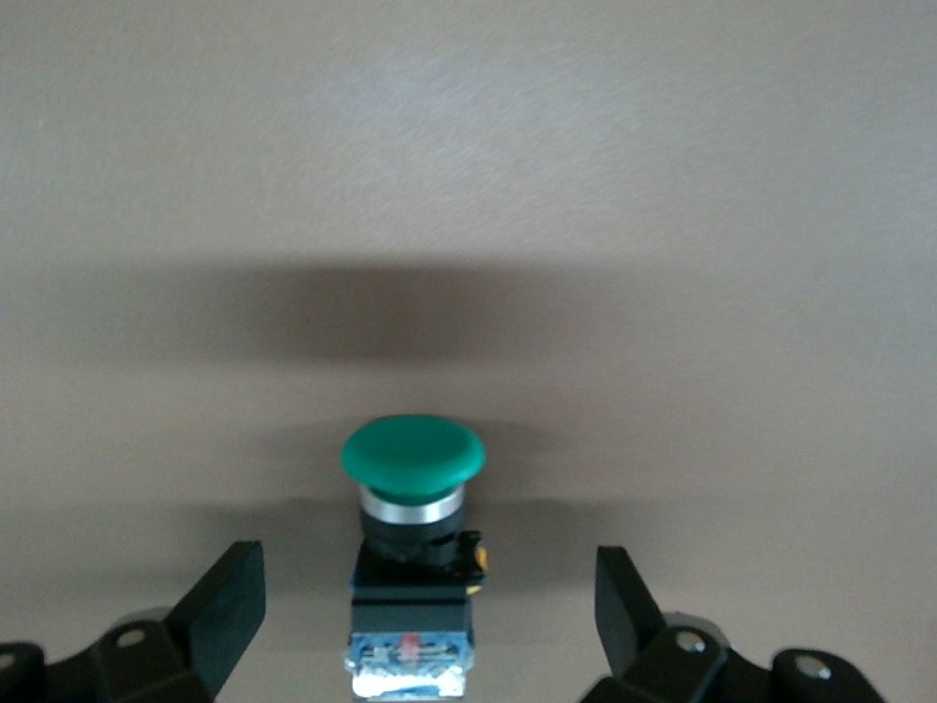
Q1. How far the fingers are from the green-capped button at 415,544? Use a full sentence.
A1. The gap between the jaw tips and the green-capped button at 415,544 is about 1.6 centimeters.

